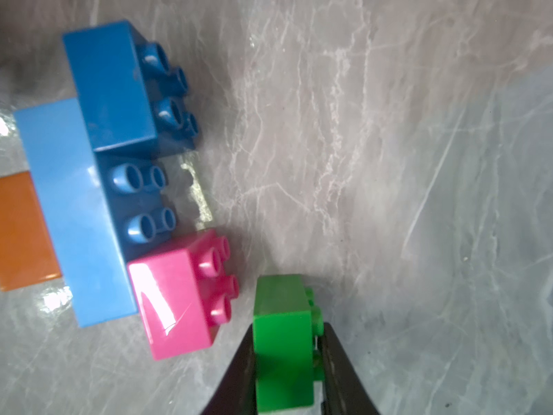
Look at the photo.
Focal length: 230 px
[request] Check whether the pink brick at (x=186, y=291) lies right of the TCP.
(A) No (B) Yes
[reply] (A) No
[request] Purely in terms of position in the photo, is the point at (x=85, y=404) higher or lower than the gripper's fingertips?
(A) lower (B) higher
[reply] (A) lower
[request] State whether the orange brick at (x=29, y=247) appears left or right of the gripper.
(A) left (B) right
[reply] (A) left
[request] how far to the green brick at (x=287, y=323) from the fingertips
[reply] 2.3 cm
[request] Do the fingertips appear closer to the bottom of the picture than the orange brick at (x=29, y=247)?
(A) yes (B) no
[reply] (A) yes
